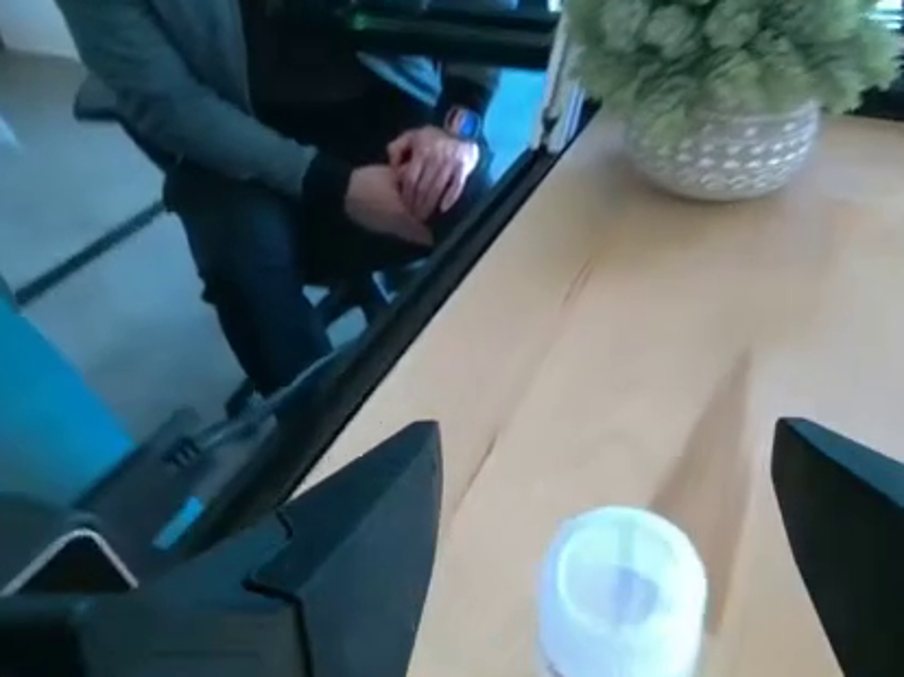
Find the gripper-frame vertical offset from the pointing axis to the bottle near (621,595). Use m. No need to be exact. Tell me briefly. Nudge it 0.04 m down.
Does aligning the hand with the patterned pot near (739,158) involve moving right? yes
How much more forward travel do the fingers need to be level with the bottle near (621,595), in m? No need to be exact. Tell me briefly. 0.01 m or so.
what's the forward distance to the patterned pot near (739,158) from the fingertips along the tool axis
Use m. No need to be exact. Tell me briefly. Approx. 0.23 m.
